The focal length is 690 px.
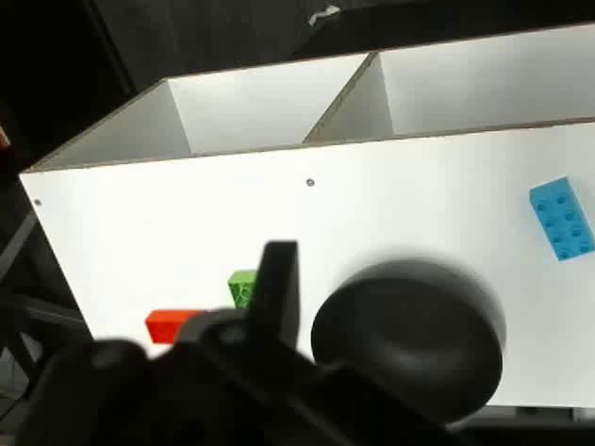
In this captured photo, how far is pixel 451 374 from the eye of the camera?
64.4 cm

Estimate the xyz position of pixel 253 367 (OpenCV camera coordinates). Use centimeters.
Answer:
(-0.7, 2.2, 10.7)

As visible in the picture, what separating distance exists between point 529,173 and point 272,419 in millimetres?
497

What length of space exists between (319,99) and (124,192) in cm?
29.3

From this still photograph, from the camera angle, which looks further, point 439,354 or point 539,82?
point 539,82

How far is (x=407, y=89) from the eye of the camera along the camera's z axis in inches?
32.45

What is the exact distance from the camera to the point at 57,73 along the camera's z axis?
1.40 m

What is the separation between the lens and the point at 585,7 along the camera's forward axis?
3.816ft

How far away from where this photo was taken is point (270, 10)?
1368 millimetres

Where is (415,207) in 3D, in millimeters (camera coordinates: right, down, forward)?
(104, -13, 601)

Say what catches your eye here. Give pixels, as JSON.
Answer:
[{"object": "green block", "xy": [241, 289]}]

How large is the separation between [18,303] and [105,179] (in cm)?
133.2

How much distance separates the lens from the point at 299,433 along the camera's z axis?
0.297 ft

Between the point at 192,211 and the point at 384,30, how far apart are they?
75.3 cm

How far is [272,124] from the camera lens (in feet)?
3.00

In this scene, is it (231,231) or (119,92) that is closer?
(231,231)

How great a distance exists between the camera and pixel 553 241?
0.54m

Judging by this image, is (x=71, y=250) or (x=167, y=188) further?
(x=71, y=250)
